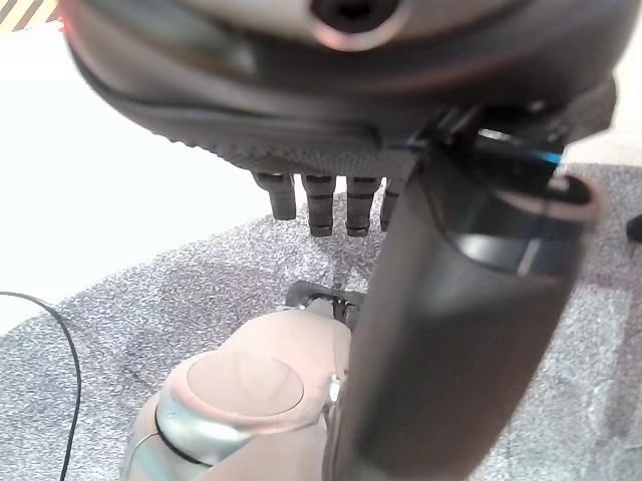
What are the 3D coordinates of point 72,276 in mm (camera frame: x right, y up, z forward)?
(-424, -40, 488)

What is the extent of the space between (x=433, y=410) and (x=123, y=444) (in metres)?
0.60

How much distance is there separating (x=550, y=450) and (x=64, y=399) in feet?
2.58

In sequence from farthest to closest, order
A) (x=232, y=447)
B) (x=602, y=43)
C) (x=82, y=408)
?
(x=82, y=408) → (x=232, y=447) → (x=602, y=43)

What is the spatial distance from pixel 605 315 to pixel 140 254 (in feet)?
2.53

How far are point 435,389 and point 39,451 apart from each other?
69.7 cm

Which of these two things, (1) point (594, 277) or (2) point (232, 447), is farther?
(1) point (594, 277)

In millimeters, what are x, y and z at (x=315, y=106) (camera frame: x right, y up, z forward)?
(-4, 27, 57)

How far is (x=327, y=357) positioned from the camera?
221mm

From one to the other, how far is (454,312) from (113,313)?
578 millimetres

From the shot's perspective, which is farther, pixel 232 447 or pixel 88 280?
pixel 88 280

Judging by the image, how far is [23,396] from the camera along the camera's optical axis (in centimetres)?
47.2

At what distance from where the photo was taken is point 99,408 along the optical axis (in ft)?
1.57

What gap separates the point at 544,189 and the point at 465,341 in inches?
1.35

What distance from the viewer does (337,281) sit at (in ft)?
1.68

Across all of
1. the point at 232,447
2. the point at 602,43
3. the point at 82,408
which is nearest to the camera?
the point at 602,43

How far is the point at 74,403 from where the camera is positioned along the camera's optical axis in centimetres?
47.7

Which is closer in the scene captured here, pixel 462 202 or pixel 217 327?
pixel 462 202

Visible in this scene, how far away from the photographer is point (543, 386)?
1.624 feet

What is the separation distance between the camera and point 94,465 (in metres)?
0.47

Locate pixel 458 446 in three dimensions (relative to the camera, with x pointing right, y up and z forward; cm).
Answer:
(3.2, -5.0, 7.8)

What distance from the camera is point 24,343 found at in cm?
47.7

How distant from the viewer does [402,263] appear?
73 mm
